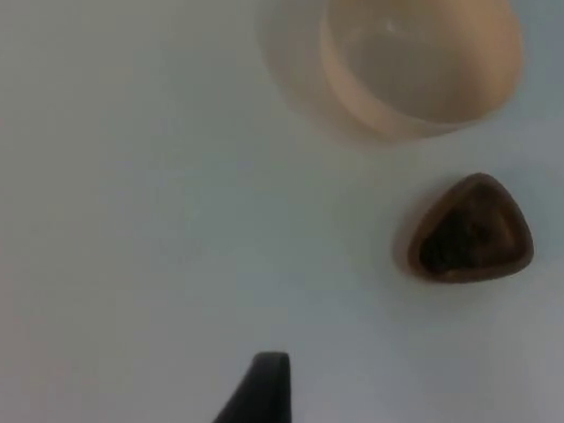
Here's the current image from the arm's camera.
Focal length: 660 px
The camera is separated from the bowl near x=423, y=47 by 50.1 centimeters.
Between the spot at pixel x=286, y=296 and the bowl near x=423, y=47, the distance is 22.4 centimeters.
The estimated depth of the spot at pixel x=451, y=367 from the camera is 43.1 centimeters.
The distance from the camera to the spot at pixel x=286, y=296 comes out to 41.8 centimeters.
Seen from the camera, the spot at pixel x=400, y=416 lies at a depth of 41.2 centimeters.
In camera coordinates, the spot at pixel x=182, y=160 has a depth of 43.0 centimeters.
The camera is separated from the spot at pixel x=215, y=230 by 42.1 centimeters.
